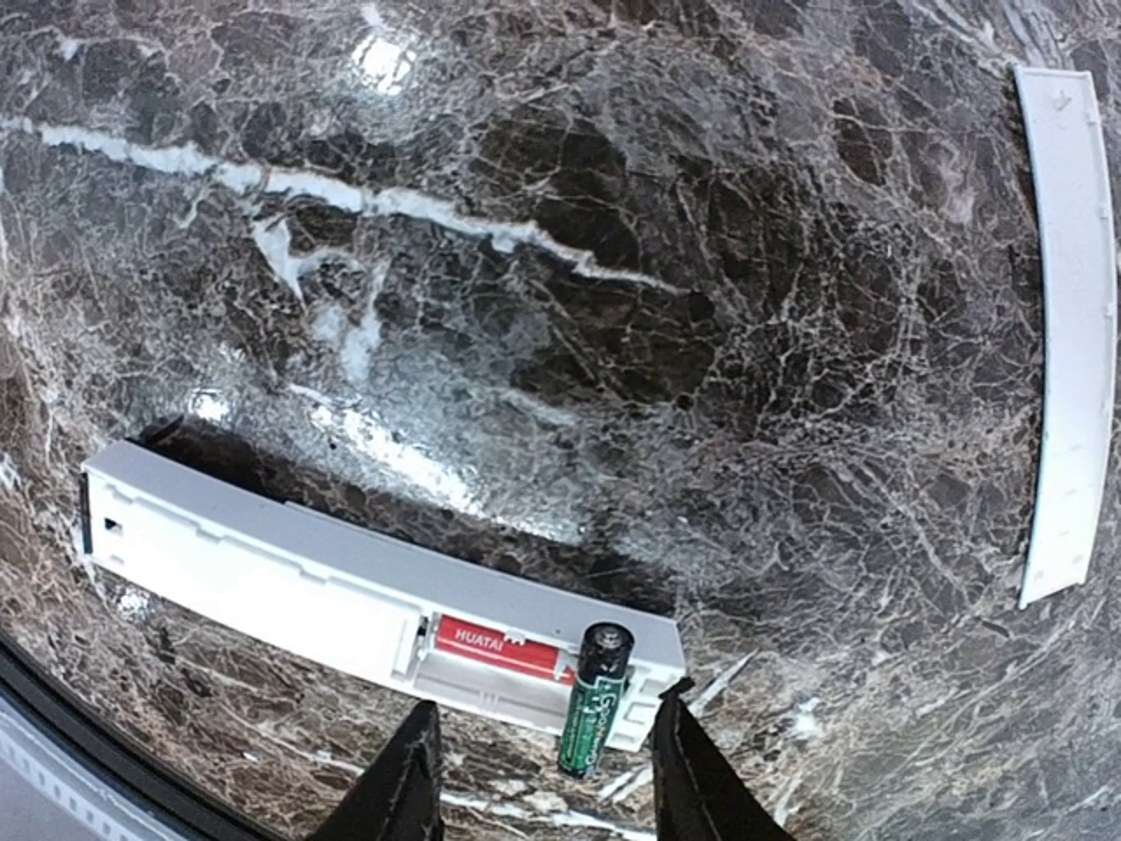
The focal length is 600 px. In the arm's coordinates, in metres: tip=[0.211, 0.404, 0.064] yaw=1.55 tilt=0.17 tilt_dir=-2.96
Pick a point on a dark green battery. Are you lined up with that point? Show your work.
Dark green battery: pixel (608, 643)
Where the gripper would land: (551, 623)
Error right in the image ≈ 0.012 m
Error up in the image ≈ 0.001 m
Image right, in the arm's axes = (cos(yaw), sin(yaw)) = (cos(1.55), sin(1.55)) = (0.021, 1.000)
Image up, in the arm's axes = (-sin(yaw), cos(yaw)) = (-1.000, 0.021)
Move = error right × image right + error up × image up = 0.012 × (0.021, 1.000) + 0.001 × (-1.000, 0.021) = (-0.001, 0.012) m
Goal = tip + move = (0.211, 0.404) + (-0.001, 0.012) = (0.210, 0.416) m
Distance to move = √((-0.001)² + 0.012²) = 0.012 m
Lined up (within 0.02 m)? 0.012 < 0.02, so yes
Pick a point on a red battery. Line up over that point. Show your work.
Red battery: pixel (480, 643)
Where the gripper would land: (551, 623)
Error right in the image ≈ -0.015 m
Error up in the image ≈ -0.003 m
Image right, in the arm's axes = (cos(yaw), sin(yaw)) = (cos(1.55), sin(1.55)) = (0.021, 1.000)
Image up, in the arm's axes = (-sin(yaw), cos(yaw)) = (-1.000, 0.021)
Move = error right × image right + error up × image up = -0.015 × (0.021, 1.000) + (-0.003) × (-1.000, 0.021) = (0.003, -0.015) m
Goal = tip + move = (0.211, 0.404) + (0.003, -0.015) = (0.214, 0.389) m
Distance to move = √(0.003² + (-0.015)²) = 0.015 m
Lined up before moving (within 0.02 m)? 0.015 < 0.02, so yes
